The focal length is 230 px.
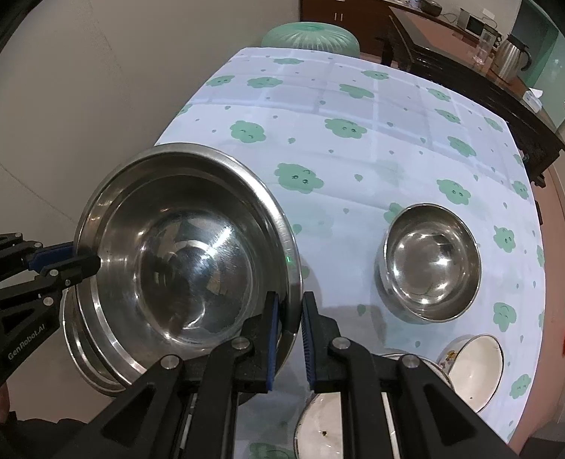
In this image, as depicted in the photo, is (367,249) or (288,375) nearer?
(288,375)

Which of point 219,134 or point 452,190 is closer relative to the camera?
point 452,190

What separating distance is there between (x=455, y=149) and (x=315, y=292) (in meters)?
0.364

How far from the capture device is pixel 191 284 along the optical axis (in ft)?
0.573

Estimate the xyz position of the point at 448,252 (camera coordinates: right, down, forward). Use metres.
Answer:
(0.187, 0.024, 0.209)

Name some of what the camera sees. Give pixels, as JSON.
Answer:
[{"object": "steel kettle", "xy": [510, 59]}]

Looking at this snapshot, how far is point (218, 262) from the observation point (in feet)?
0.573

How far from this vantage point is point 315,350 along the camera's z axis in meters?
0.075

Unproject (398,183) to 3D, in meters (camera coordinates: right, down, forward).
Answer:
(0.164, -0.067, 0.291)

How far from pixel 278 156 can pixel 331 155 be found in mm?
76

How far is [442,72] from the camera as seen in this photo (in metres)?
0.513

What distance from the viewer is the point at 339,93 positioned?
37.4 centimetres

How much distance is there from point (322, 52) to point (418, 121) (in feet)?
1.048

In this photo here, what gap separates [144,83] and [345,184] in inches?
26.37

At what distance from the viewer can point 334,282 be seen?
0.815 feet

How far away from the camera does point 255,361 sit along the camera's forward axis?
0.070 meters

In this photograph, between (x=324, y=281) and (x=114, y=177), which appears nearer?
(x=114, y=177)

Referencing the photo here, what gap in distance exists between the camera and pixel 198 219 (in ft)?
0.560
